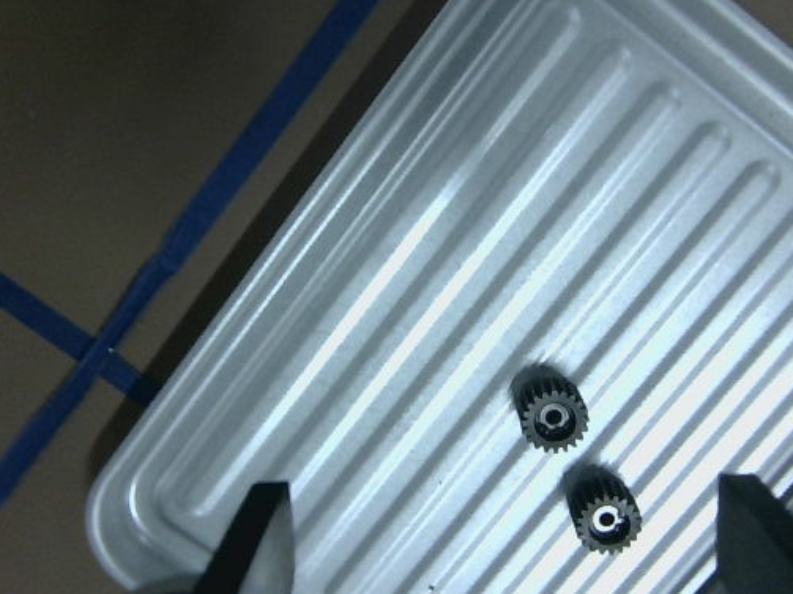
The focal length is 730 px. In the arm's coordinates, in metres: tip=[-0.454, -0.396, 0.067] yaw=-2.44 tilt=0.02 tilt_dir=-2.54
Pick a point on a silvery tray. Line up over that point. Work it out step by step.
Silvery tray: pixel (410, 251)
Going straight down, the gripper lands at: (479, 384)
Gap right in the image ~ -0.021 m
Gap up in the image ~ 0.045 m
Image right, in the arm's axes = (cos(yaw), sin(yaw)) = (cos(-2.44), sin(-2.44)) = (-0.764, -0.645)
Image up, in the arm's axes = (-sin(yaw), cos(yaw)) = (0.645, -0.764)
Move = gap right * image right + gap up * image up = -0.021 * (-0.764, -0.645) + 0.045 * (0.645, -0.764) = (0.045, -0.021) m
Goal = tip + move = (-0.454, -0.396) + (0.045, -0.021) = (-0.409, -0.417) m
Distance to move = sqrt(0.045**2 + (-0.021)**2) = 0.050 m
Lined up to begin with (within 0.02 m)? 0.050 >= 0.02, so no
